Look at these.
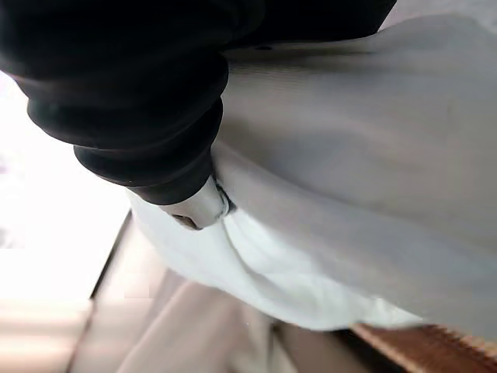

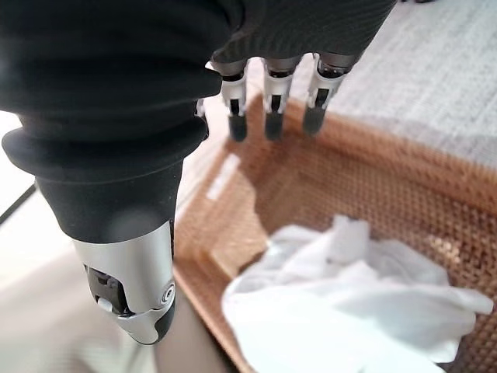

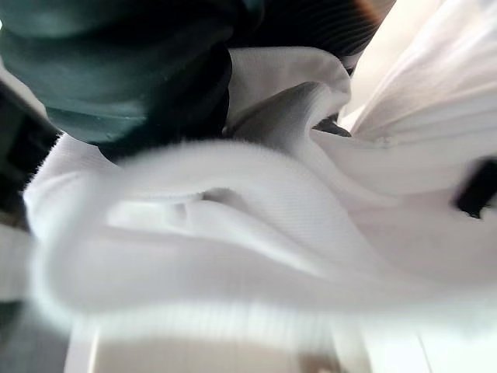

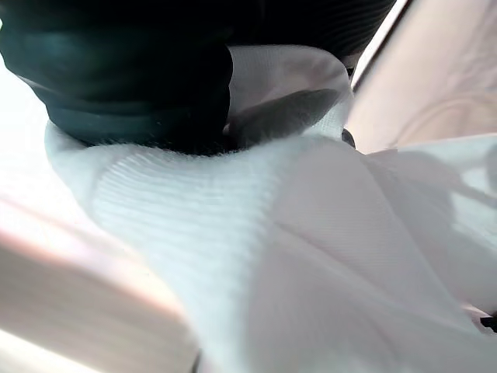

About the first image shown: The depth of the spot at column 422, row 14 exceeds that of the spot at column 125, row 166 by 0.074 m.
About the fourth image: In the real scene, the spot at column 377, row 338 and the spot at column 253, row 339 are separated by 0.037 m, point to point.
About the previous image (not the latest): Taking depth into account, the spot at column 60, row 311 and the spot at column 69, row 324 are 0.005 m apart.
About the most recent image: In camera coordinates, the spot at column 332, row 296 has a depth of 0.067 m.
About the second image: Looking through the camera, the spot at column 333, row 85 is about 0.124 m away.
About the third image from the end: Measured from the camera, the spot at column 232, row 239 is 0.387 m away.
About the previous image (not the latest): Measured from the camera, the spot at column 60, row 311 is 0.074 m away.
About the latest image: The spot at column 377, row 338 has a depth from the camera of 0.067 m.
